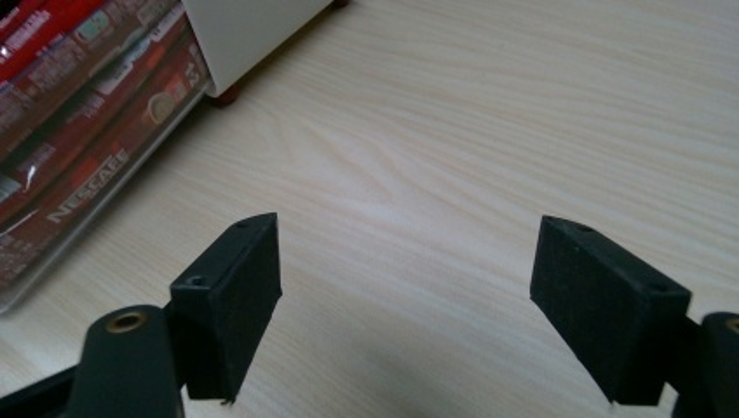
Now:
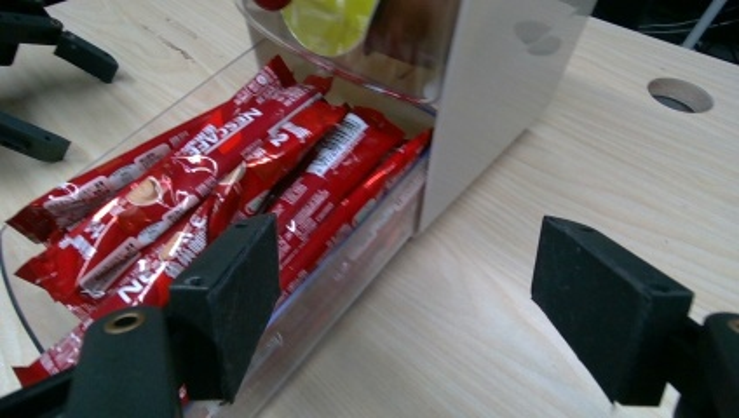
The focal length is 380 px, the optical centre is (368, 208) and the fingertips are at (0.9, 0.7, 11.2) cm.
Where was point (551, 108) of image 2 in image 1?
out of view
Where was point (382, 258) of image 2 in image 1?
[170, 115]
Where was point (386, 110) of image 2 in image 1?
out of view
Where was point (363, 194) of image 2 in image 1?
[84, 6]
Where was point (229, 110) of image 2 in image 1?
out of view
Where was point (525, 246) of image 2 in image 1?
[347, 98]
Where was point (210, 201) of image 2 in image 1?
out of view
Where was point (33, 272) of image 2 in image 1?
out of view
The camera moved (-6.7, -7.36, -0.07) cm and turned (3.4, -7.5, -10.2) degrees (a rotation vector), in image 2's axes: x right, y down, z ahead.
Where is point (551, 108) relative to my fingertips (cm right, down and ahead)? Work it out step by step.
Same point in image 1: out of view, so can't triangulate
Depth by eye ≈ 30.6 cm
Right of the camera = (x - centre x) * depth / focal length = (551 - 368) * 30.6 / 380 = 14.7 cm
Down from the camera = (y - centre y) * depth / focal length = (108 - 208) * 30.6 / 380 = -8.1 cm
Offset = (right, down, depth) - fingertips = (14.7, -8.1, 30.6) - (0.9, 0.7, 11.2) = (13.8, -8.8, 19.4) cm
If I closed now, would that point be between the fingertips? no
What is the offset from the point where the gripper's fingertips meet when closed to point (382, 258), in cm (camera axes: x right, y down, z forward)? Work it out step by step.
Same point in image 1: (170, 115)
Lens distortion: small
With the camera's turn undone = (170, 115) rotated by (-3.4, 7.5, 10.2) degrees = (248, 116)
Disparity in y = 116 - 258 = -142 px
Pixels from centre = 116 - 208 = -92 px
Depth = (focal length * move down - pixels from centre * move ahead) / disparity = (380 * (-7.36) - (-92) * (-0.07)) / (-142) = (-2796.8 - 6.44) / (-142) = -2803.24 / (-142) = 19.7 cm
Right of the camera = (x - centre x) * depth / focal length = (382 - 368) * 19.7 / 380 = 0.7 cm
Down from the camera = (y - centre y) * depth / focal length = (258 - 208) * 19.7 / 380 = 2.6 cm
Offset = (right, down, depth) - fingertips = (0.7, 2.6, 19.7) - (0.9, 0.7, 11.2) = (-0.2, 1.9, 8.5) cm
If I closed now, would that point be between the fingertips? no
